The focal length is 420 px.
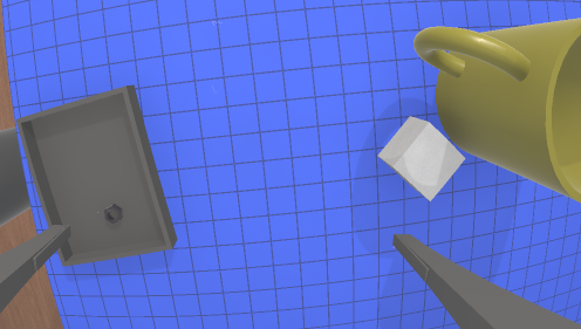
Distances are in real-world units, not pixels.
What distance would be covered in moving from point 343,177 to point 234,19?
107 mm

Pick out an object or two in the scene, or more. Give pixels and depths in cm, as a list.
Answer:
- cube (422, 157): 21.1 cm
- tray (97, 177): 22.8 cm
- nut (109, 217): 23.1 cm

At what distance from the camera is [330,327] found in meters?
0.262

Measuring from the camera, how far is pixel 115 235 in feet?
0.776

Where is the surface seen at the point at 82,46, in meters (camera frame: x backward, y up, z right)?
(-0.214, 0.067, -0.117)

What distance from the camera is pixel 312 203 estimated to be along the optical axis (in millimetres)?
243

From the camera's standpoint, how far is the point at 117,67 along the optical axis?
0.717 ft

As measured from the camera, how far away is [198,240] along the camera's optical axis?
0.243m

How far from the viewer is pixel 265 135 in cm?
23.3

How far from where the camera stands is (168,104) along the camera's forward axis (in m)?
0.225

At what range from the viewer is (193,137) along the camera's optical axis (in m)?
0.230

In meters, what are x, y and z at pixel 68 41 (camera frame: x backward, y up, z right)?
(-0.213, 0.071, -0.126)
